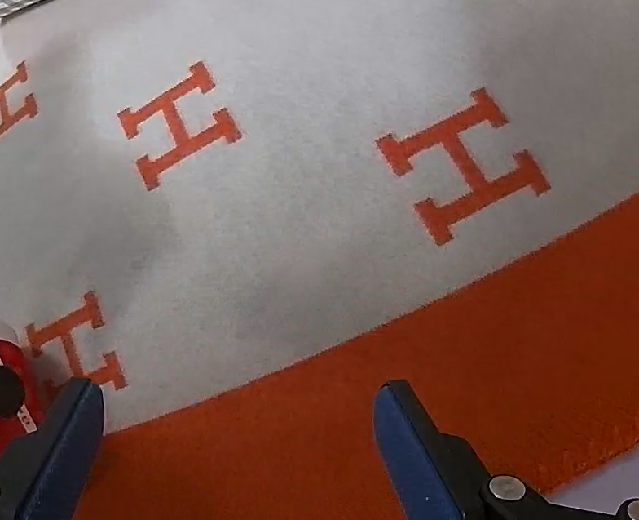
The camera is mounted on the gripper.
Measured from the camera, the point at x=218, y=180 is 18.4 centimetres away.
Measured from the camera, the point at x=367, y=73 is 17.6 centimetres away.
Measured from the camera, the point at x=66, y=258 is 19.7 centimetres away.
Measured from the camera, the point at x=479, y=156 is 16.2 centimetres away.
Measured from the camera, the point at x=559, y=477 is 13.8 centimetres away.
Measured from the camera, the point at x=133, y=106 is 20.0 centimetres away.
